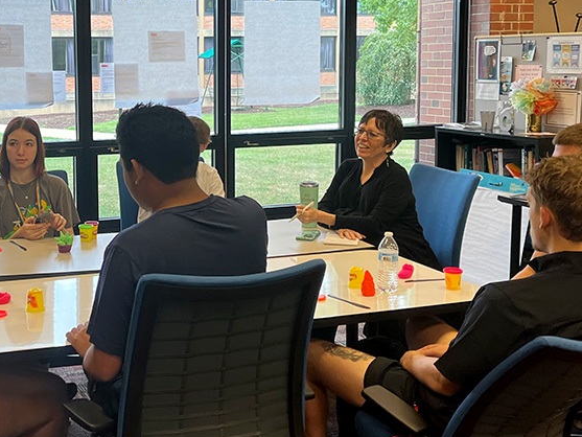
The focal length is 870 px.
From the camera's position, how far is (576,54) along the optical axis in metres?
5.53

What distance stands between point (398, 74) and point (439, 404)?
4.66m

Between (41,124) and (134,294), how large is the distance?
3813 millimetres

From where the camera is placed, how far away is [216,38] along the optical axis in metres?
5.88

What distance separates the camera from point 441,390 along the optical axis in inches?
88.5

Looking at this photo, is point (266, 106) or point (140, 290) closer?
point (140, 290)

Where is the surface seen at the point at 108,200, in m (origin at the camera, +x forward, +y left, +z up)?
(5.82, 1.24, 0.12)

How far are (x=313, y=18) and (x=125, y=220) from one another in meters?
2.48

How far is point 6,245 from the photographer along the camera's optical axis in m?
3.66

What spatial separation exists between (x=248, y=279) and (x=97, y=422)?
0.56m

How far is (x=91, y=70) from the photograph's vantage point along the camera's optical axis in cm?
557

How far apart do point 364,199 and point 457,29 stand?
10.3 ft

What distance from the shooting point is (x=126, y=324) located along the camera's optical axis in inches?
80.7

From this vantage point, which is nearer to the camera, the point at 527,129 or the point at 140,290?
the point at 140,290

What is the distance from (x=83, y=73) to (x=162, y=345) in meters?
3.99

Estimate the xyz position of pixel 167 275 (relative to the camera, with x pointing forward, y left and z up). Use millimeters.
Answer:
(1795, 256, -119)

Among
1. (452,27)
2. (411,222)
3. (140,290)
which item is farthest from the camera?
(452,27)

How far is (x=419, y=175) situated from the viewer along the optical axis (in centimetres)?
429

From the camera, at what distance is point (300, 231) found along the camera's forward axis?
4036 millimetres

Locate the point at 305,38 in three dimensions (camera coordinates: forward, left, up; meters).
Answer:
(6.12, -0.10, 1.27)

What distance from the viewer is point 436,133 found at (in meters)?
6.41

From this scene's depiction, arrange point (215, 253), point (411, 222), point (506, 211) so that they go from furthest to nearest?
1. point (506, 211)
2. point (411, 222)
3. point (215, 253)
